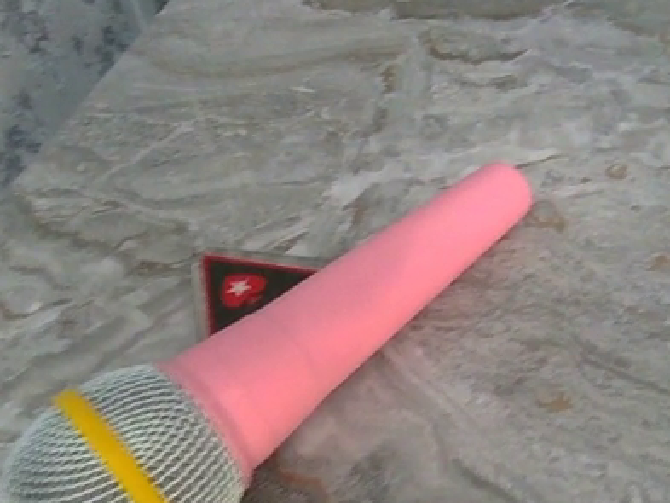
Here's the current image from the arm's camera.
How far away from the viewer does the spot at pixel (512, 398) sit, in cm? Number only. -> 18.4
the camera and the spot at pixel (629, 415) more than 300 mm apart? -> No.
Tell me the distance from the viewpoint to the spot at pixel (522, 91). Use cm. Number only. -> 28.8
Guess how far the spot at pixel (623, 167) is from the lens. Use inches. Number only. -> 9.6
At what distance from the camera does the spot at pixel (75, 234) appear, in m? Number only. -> 0.268
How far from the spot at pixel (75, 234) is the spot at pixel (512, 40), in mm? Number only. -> 212
